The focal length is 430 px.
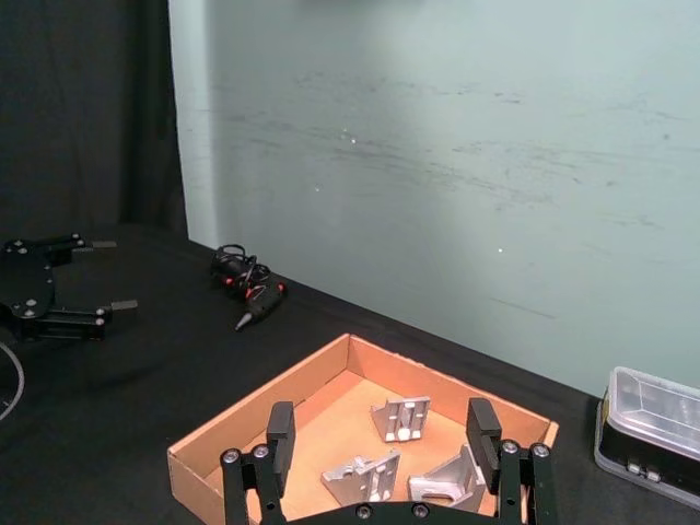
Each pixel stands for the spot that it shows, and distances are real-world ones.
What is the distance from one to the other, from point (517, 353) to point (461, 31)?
54.3 centimetres

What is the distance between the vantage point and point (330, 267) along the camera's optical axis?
955mm

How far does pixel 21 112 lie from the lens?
700mm

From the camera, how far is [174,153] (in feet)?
3.103

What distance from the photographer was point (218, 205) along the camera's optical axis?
1.134 metres

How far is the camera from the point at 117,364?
1.347 feet

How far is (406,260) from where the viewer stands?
0.836m

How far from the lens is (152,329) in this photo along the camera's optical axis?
47.4 centimetres

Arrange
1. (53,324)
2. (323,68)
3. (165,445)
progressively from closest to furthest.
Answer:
(53,324)
(165,445)
(323,68)

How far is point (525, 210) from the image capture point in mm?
681

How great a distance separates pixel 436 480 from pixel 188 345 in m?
0.285

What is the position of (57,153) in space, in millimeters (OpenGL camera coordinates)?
(-512, 193, -749)

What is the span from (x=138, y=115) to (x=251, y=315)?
59.0cm

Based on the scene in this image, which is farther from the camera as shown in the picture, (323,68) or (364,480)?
(323,68)

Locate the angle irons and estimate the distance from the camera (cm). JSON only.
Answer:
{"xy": [361, 477], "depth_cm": 27.6}

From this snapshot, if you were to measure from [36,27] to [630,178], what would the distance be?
939 mm

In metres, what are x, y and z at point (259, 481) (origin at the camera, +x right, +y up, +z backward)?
(-0.026, -0.064, -0.126)

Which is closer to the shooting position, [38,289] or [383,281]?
[38,289]
